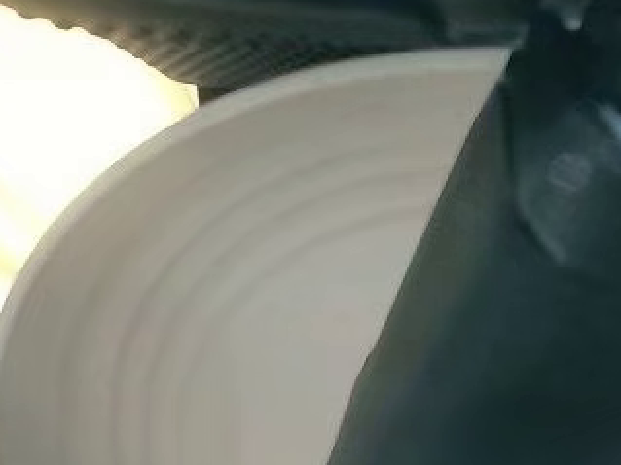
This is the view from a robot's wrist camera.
Q1. Give me the depth of point x=569, y=392. Report lengths in cm. Roughly is fine.
A1. About 5 cm.

Q2. How far into the scene is point x=222, y=302, counting from the camera? Report lengths in cm. Roughly is fine.
A2. About 14 cm.

Q3. Does point x=365, y=405 or point x=222, y=321 sit farther from the camera?
A3. Point x=222, y=321.

Q4. Give the depth of point x=561, y=302 relative to the camera. Report lengths in cm. Roughly is fine.
A4. About 5 cm.

Q5. depth from camera for point x=394, y=429
Report lengths in cm. Roughly is fine.
A5. About 6 cm.

Q6. Is point x=417, y=32 less than 4 cm from the camera?
A6. No.

Q7. how far away is point x=222, y=321 from point x=561, y=302
Report lengths in cm. Roughly is fine.
A7. About 11 cm.

